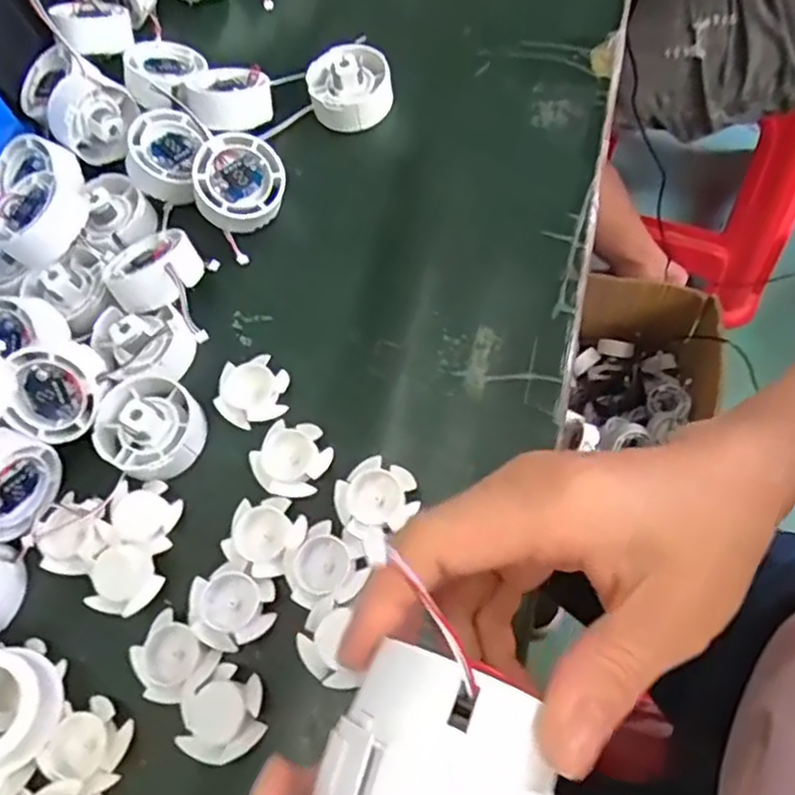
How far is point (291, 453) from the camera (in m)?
0.358
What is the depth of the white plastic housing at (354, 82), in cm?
45.8
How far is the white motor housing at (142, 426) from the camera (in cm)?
36.8
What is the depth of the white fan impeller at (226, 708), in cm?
31.6
